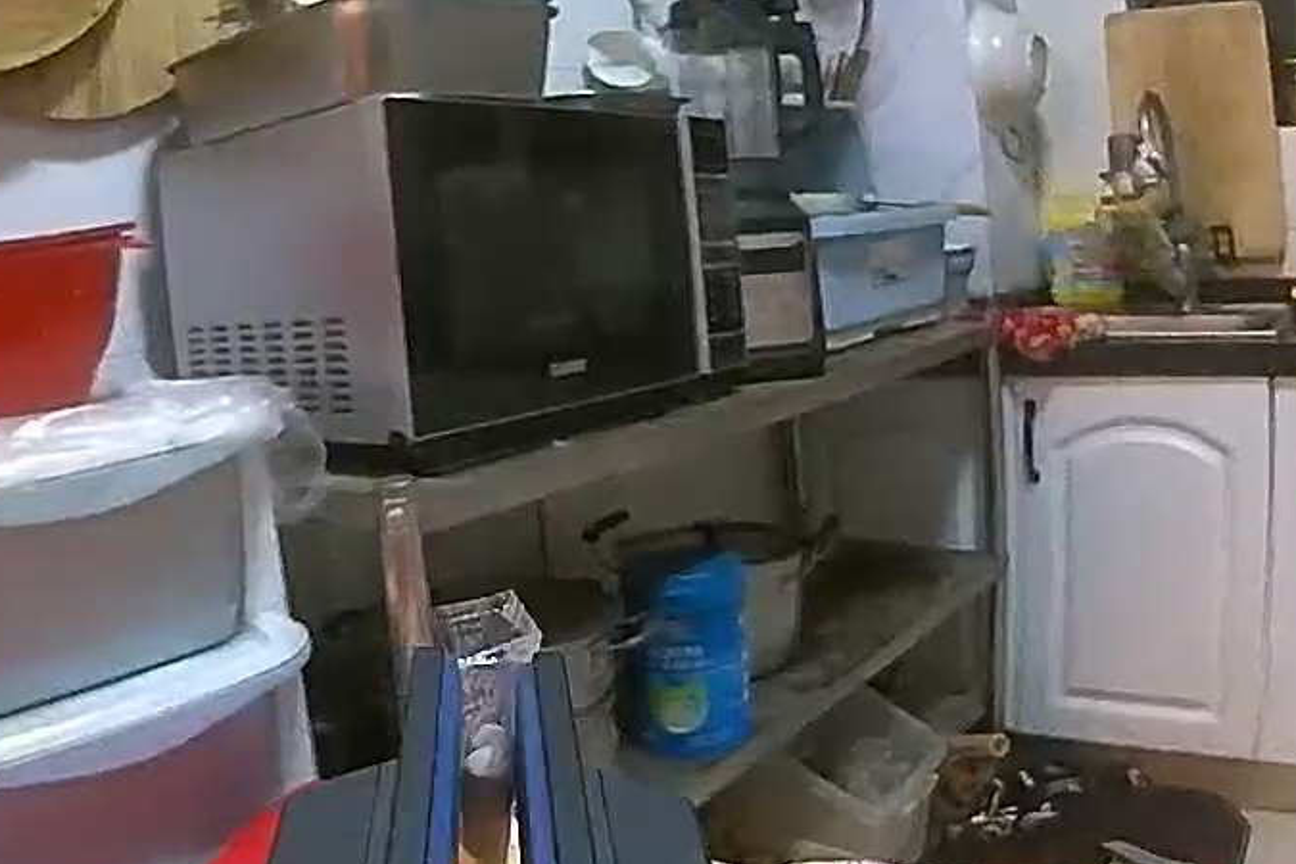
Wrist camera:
The camera sees the microwave at a depth of 891mm.
The estimated length of the microwave is 559mm.
Width-wise, the microwave comes in at 282mm.
